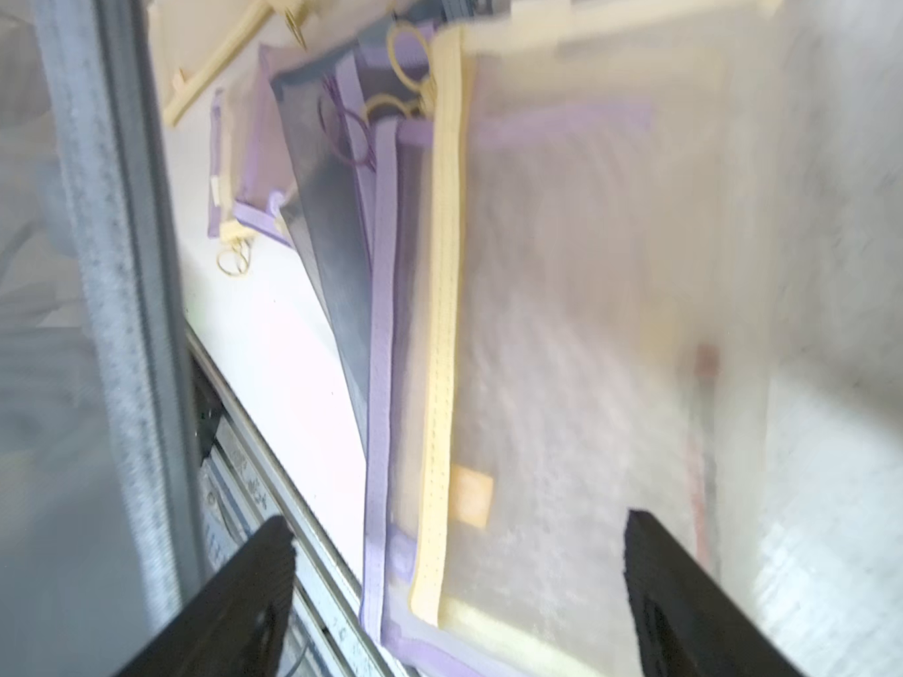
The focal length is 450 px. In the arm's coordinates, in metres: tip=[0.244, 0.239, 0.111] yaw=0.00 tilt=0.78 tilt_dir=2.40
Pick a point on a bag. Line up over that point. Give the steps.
Bag: pixel (586, 342)
Going straight down, the gripper lands at: (605, 430)
Offset right in the picture ≈ -0.007 m
Offset up in the picture ≈ 0.033 m
Picture right, in the arm's axes = (cos(yaw), sin(yaw)) = (cos(0.00), sin(0.00)) = (1.000, 0.000)
Picture up, in the arm's axes = (-sin(yaw), cos(yaw)) = (0.000, 1.000)
Move = offset right * picture right + offset up * picture up = -0.007 * (1.000, 0.000) + 0.033 * (0.000, 1.000) = (-0.007, 0.033) m
New position = tip + move = (0.244, 0.239) + (-0.007, 0.033) = (0.237, 0.272) m
Length of the move = sqrt((-0.007)^2 + 0.033^2) = 0.034 m
Lined up already (within 0.02 m)? 0.034 >= 0.02, so no
